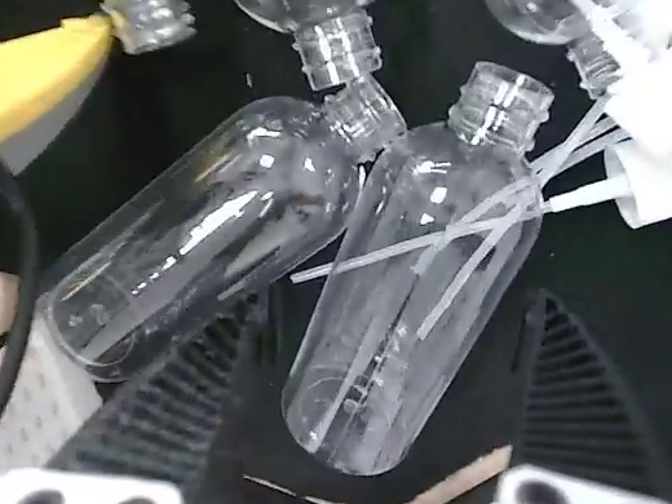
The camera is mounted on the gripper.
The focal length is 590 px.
Query: So how far away from us is the spot at (657,1) in this picture?
[1] 13 centimeters [2] 26 centimeters [3] 104 centimeters [4] 52 centimeters
Result: 1
Query: Estimate how far from the lens the spot at (224,176) is.
[1] 16 centimeters [2] 8 centimeters
Result: 1
Query: Q: distance between the spot at (659,210) and the spot at (303,264)?
[1] 10 centimeters [2] 2 centimeters [3] 5 centimeters
Result: 1
Query: What distance separates the spot at (527,498) from the camera?
[1] 8 centimeters [2] 4 centimeters [3] 16 centimeters [4] 2 centimeters
Result: 1
Query: What depth would a depth sensor at the camera report for the spot at (1,216)?
[1] 13 centimeters [2] 19 centimeters [3] 9 centimeters [4] 6 centimeters
Result: 2
Query: Give an estimate of the distance between the spot at (527,498) and the spot at (224,176).
[1] 20 centimeters [2] 11 centimeters [3] 7 centimeters
Result: 2
Query: Between the spot at (1,216) and the spot at (160,140), what's the distance?
[1] 12 centimeters [2] 6 centimeters
Result: 2
Query: Which sits further from the lens, the spot at (659,210) or the spot at (303,264)?
[1] the spot at (659,210) [2] the spot at (303,264)
Result: 2
